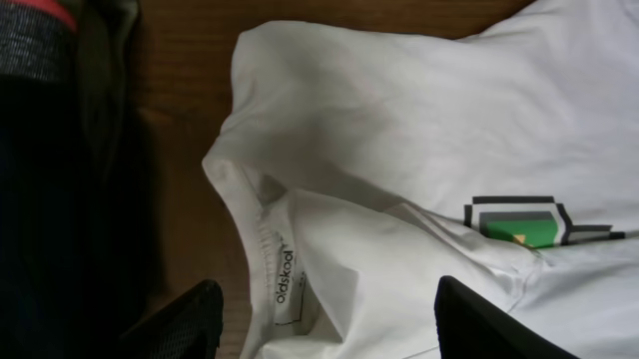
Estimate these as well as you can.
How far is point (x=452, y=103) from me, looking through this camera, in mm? 252mm
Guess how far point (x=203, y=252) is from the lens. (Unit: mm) 230mm
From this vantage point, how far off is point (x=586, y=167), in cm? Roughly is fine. 25cm
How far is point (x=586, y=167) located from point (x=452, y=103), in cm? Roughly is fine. 12cm
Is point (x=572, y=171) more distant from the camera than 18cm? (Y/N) Y
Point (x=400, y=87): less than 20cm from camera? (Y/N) N
